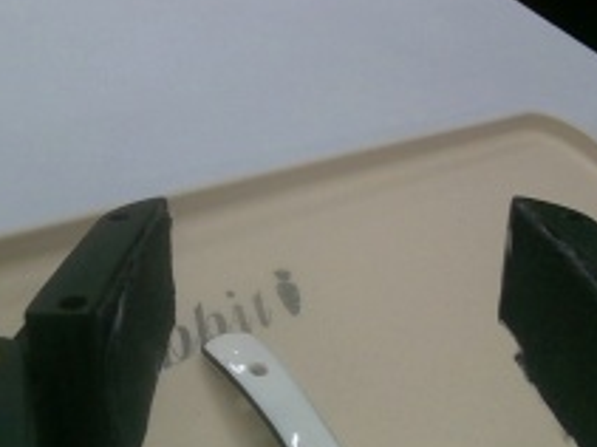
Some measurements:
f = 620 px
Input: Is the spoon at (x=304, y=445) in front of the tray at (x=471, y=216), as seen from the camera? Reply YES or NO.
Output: YES
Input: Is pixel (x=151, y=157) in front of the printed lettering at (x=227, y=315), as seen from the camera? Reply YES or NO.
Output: NO
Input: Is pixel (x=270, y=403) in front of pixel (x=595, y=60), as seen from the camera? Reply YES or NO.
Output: YES
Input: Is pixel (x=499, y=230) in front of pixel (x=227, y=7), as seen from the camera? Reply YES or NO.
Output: YES
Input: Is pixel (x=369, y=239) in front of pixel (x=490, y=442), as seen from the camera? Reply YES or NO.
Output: NO
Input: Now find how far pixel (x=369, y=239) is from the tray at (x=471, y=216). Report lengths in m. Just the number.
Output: 0.065
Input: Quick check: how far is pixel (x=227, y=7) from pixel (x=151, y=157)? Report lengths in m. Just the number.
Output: 0.162
